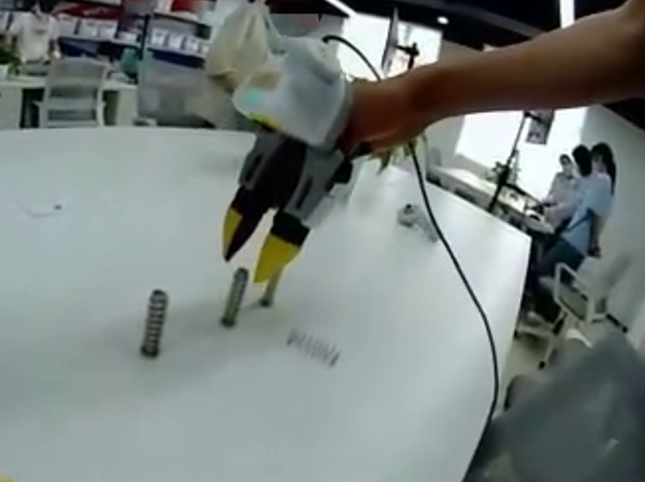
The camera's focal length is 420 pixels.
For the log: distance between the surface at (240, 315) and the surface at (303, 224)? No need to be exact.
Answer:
13 cm or so.
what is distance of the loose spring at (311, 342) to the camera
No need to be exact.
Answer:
Roughly 41 cm.
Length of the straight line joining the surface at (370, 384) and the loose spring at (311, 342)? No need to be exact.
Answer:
Roughly 7 cm.
